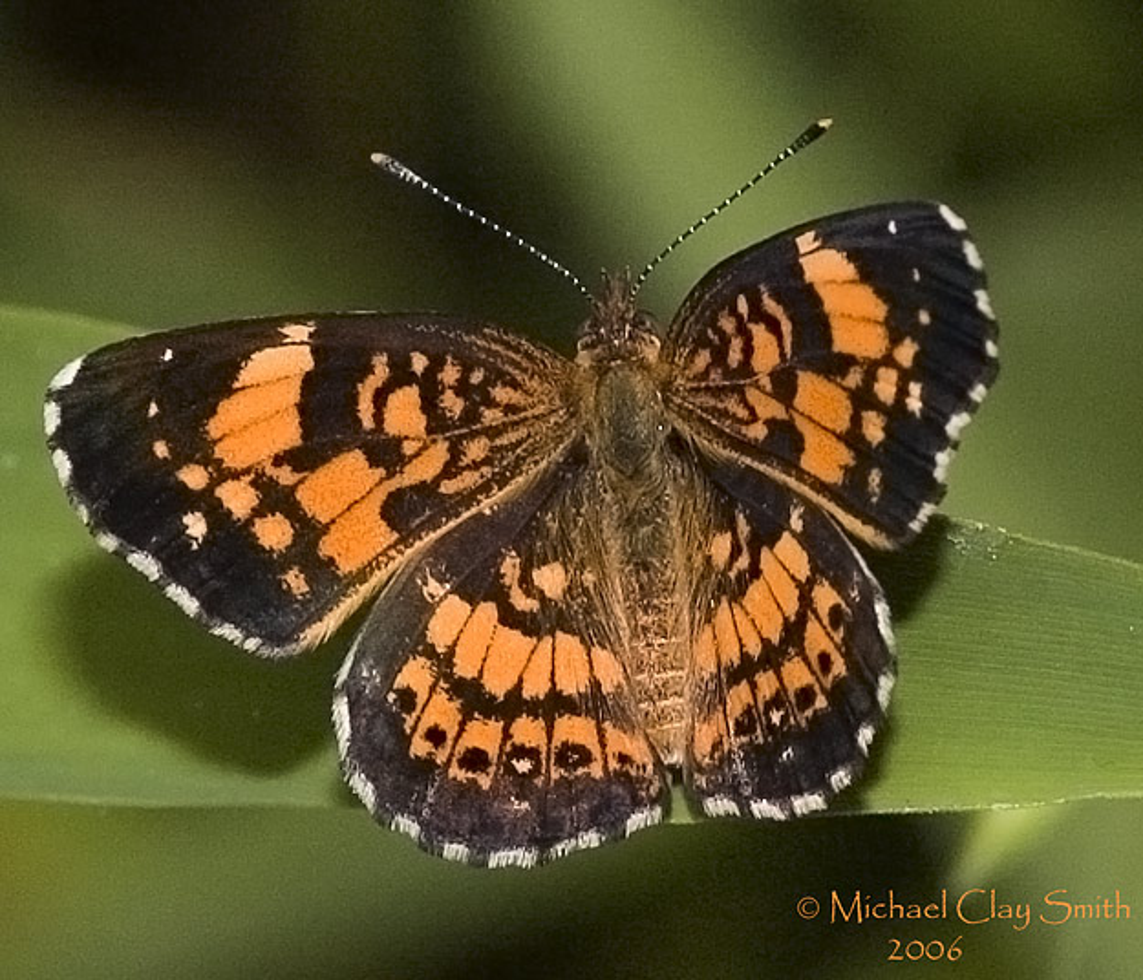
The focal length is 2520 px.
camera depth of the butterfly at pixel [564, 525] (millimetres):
114
